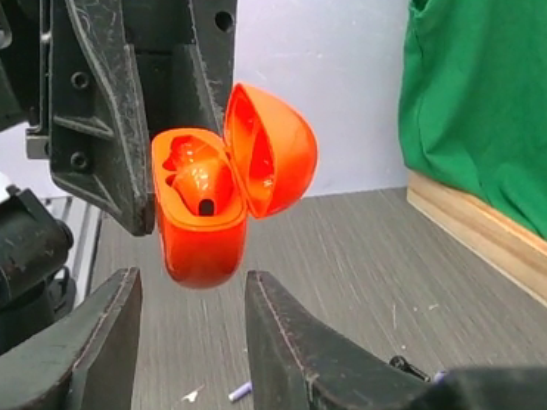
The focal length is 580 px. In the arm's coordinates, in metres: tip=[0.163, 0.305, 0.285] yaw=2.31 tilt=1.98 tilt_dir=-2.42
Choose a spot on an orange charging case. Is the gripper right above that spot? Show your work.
Orange charging case: pixel (213, 179)
Going straight down, the gripper lands at: (191, 280)
Offset right in the image ~ 0.007 m
Offset up in the image ~ 0.002 m
Image right, in the arm's axes = (cos(yaw), sin(yaw)) = (cos(2.31), sin(2.31)) = (-0.674, 0.739)
Image up, in the arm's axes = (-sin(yaw), cos(yaw)) = (-0.739, -0.674)
Move = offset right * image right + offset up * image up = 0.007 * (-0.674, 0.739) + 0.002 * (-0.739, -0.674) = (-0.006, 0.004) m
Goal = tip + move = (0.163, 0.305) + (-0.006, 0.004) = (0.157, 0.309) m
Length of the move = sqrt((-0.006)**2 + 0.004**2) = 0.007 m
Lined up (within 0.02 m)? 0.007 < 0.02, so yes
